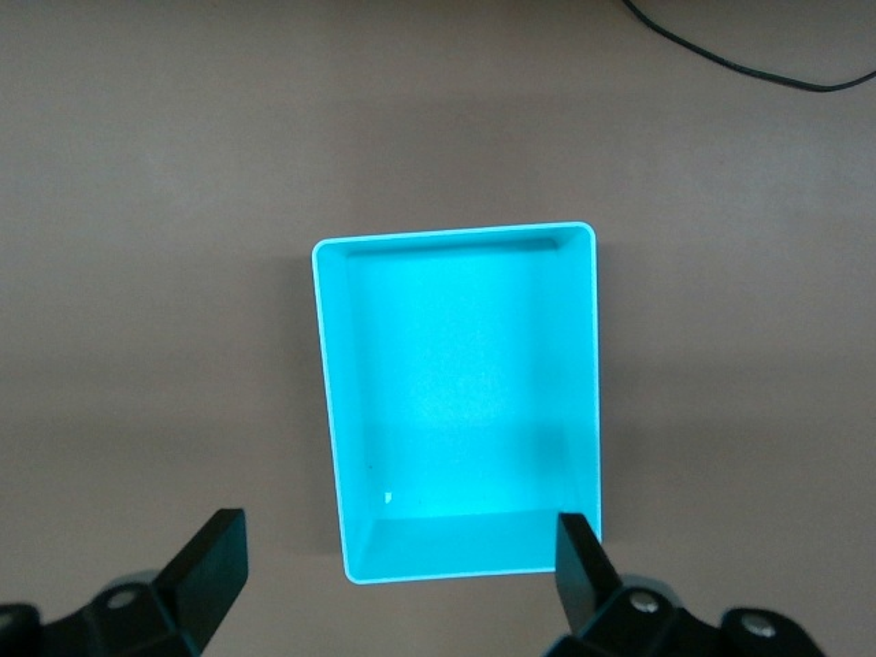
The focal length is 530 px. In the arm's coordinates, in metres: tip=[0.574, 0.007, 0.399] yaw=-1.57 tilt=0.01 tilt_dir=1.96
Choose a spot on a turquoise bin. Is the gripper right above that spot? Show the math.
Turquoise bin: at (457, 334)
Spot straight below the gripper: (432, 341)
Gap right in the picture ≈ 0.027 m
Gap up in the picture ≈ 0.007 m
Picture right, in the arm's axes = (cos(yaw), sin(yaw)) = (cos(-1.57), sin(-1.57)) = (0.001, -1.000)
Picture up, in the arm's axes = (-sin(yaw), cos(yaw)) = (1.000, 0.001)
Move = gap right × picture right + gap up × picture up = 0.027 × (0.001, -1.000) + 0.007 × (1.000, 0.001) = (0.007, -0.027) m
New position = tip + move = (0.574, 0.007) + (0.007, -0.027) = (0.581, -0.020) m
Length of the move = √(0.007² + (-0.027)²) = 0.028 m
Lined up (within 0.02 m)? 0.028 ≥ 0.02, so no
